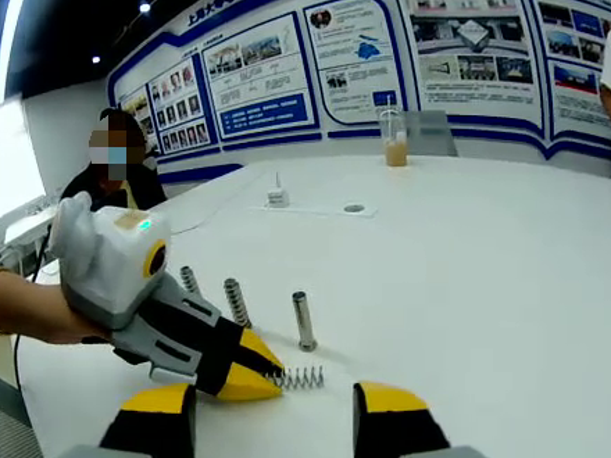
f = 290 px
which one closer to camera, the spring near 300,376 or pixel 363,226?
The spring near 300,376 is nearer.
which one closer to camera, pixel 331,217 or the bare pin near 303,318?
The bare pin near 303,318 is nearer.
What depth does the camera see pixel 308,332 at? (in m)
That's 0.239m.
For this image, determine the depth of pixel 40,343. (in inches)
That's 10.4in.
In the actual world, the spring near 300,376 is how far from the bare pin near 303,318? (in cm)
The distance is about 4.9cm.
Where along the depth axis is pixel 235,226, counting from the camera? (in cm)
Its depth is about 56.5cm.
